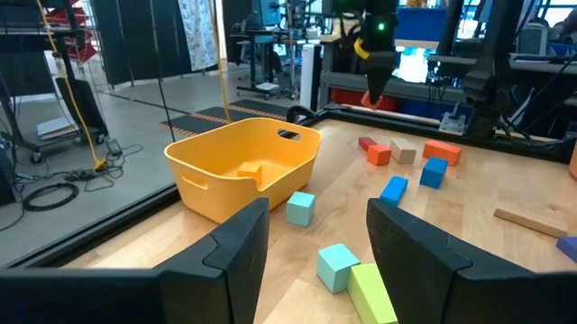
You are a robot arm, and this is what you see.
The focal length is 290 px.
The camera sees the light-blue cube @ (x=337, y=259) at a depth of 277 millimetres.
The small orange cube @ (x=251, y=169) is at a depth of 485 millimetres.
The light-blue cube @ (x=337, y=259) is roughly 37 millimetres across.
